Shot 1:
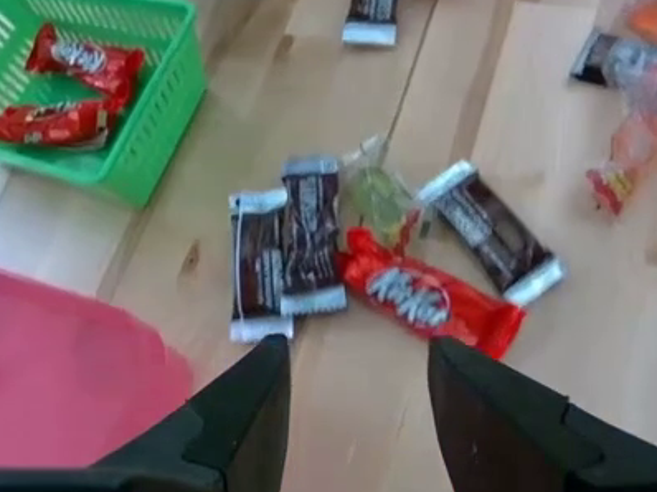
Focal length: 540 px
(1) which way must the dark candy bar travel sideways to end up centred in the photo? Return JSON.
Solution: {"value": "left"}
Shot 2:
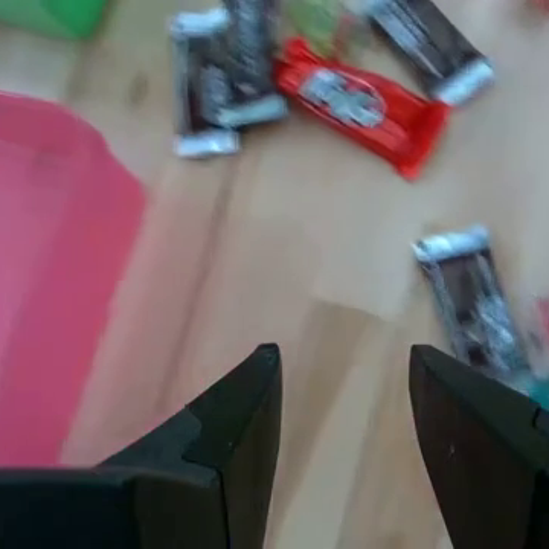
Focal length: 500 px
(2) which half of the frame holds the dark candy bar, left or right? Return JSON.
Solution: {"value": "right"}
